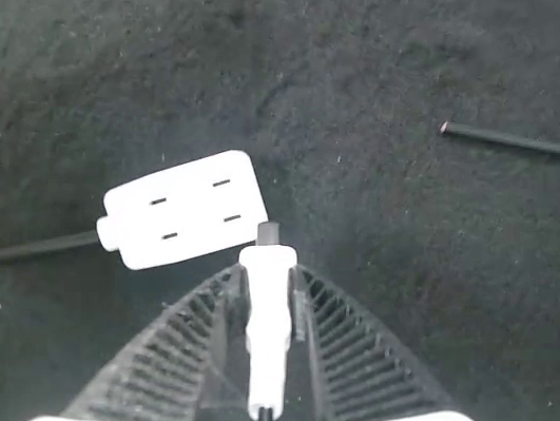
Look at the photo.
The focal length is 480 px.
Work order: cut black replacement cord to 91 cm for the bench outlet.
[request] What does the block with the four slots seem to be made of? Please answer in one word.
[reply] Plastic
[request] Pixel (515, 53) vs the white two-prong plug seen at (267, 341): is the first one farther from the camera? (Y/N)
[reply] Y
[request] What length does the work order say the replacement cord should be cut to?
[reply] 91 cm
[request] How far is the outlet socket seen at (179, 224) from where the picture was taken? No need to be exact. Tell me briefly.
[reply] Depth: 16 cm.
[request] Find the distance between pixel (529, 151) and the camera. No need to be exact. Tell me briefly.
[reply] Roughly 18 cm.
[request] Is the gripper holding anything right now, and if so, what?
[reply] A white plug
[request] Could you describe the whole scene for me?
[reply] A ribbed gripper holds a white plug over a dark, textured surface. Just beyond it lies a white block with four slots, with a dark cord running off to the left. Another length of dark cord comes in from the right and ends in view.
